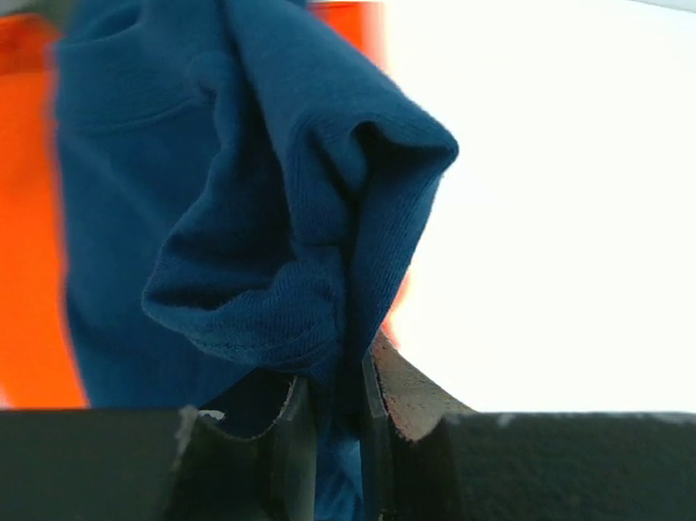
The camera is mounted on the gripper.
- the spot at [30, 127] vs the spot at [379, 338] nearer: The spot at [379, 338].
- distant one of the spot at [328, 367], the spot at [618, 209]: The spot at [618, 209].
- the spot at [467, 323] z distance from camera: 33.0 centimeters.
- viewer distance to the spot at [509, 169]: 32.5 centimeters.
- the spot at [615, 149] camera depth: 32.9 centimeters.
